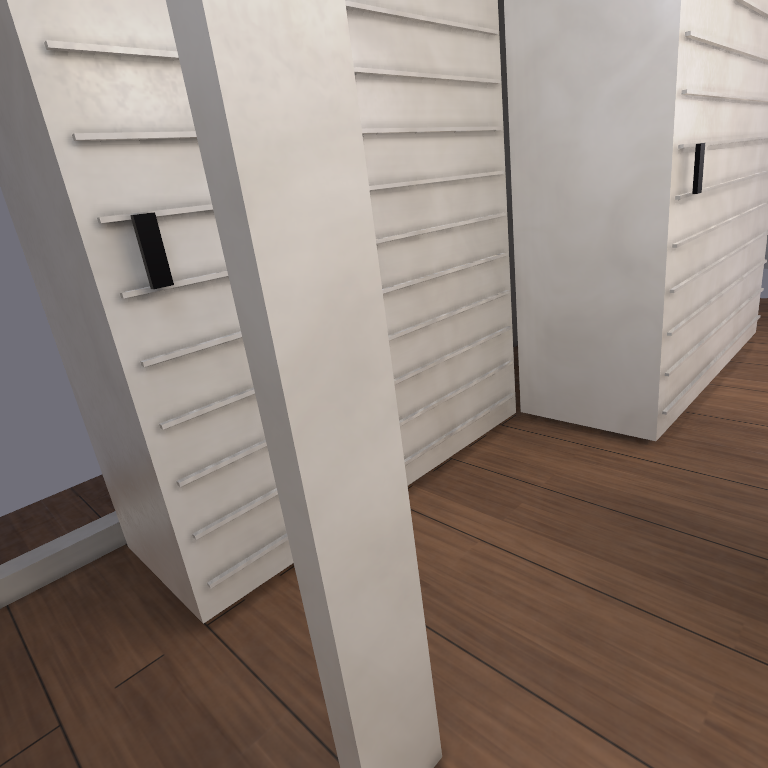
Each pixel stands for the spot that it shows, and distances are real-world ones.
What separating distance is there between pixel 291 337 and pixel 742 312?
146.82 inches

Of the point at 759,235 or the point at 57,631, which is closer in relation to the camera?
the point at 57,631

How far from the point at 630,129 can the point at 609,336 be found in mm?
927

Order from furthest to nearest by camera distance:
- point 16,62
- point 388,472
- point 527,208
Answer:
point 527,208, point 16,62, point 388,472

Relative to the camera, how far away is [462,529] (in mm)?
2201

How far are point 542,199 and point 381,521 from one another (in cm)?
212.2

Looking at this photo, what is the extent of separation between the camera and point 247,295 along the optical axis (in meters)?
0.788

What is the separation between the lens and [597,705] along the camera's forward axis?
140.7 centimetres

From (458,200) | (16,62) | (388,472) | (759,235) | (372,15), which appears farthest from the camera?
(759,235)

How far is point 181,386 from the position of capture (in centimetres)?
162.2

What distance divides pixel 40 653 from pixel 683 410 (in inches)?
123.70

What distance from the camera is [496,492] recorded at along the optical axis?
242.9 cm

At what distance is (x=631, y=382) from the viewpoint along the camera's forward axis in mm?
2574

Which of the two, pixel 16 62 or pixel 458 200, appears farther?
pixel 458 200

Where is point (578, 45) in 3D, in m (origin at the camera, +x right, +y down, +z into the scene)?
(0.843, -1.468, 2.249)

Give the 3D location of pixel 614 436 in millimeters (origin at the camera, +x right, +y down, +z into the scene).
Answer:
(1238, 282, 2786)

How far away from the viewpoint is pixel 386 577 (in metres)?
1.058

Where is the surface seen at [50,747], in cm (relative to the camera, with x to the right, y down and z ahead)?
(-96.2, 104.9, 149.6)

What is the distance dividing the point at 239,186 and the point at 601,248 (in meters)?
2.176

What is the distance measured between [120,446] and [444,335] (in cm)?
147.2

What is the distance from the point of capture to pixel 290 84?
73.4cm

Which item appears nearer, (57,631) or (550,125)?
(57,631)

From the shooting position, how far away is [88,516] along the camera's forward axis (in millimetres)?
2701
